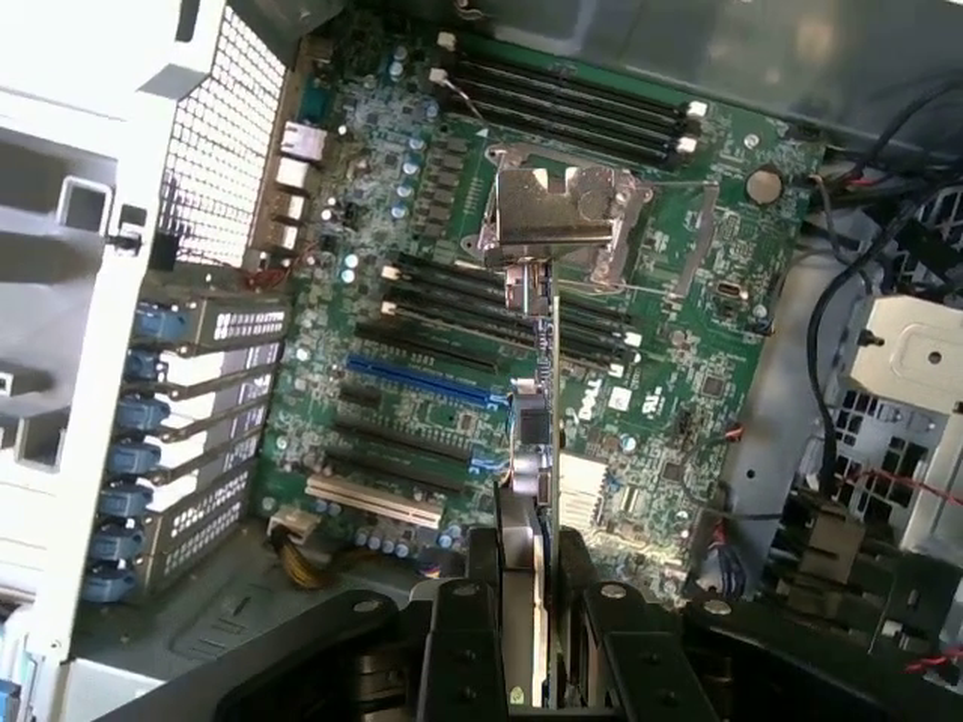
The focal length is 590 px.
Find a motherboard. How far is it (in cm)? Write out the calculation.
Pixel: (393, 414)
Edges: (295, 259), (751, 380)
Apparent size = √((751 − 295)² + (380 − 259)²) = 472 px
True size ≈ 28.8 cm
Depth = focal length × true size ÷ apparent size = 590 × 28.8 ÷ 472 = 36.0 cm
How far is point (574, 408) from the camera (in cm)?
36.6
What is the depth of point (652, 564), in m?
0.374
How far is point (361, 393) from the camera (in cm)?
37.0
